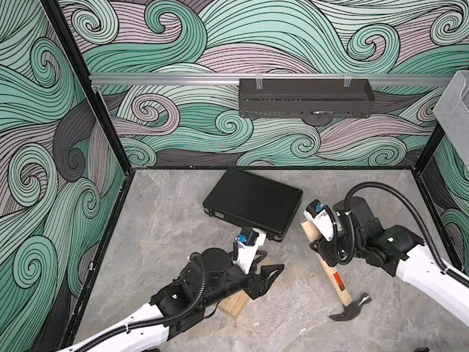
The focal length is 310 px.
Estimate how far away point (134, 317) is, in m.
0.515
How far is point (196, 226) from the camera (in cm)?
105.9
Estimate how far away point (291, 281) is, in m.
0.929
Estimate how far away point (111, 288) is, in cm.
91.5
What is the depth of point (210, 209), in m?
1.044
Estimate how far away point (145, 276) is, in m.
0.944
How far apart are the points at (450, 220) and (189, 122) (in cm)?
100.0
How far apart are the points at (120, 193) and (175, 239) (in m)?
0.365
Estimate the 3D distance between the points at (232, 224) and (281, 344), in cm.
41.0
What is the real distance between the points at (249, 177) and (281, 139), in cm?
19.6
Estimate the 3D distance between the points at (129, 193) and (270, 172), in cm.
54.4
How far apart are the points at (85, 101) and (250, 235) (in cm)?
77.0
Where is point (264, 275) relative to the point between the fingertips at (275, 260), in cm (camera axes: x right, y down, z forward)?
-2.7, 1.4, -8.2
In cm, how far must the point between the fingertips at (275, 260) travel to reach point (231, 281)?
14.1
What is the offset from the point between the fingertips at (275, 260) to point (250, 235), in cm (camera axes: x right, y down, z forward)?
-5.6, -7.4, -10.9
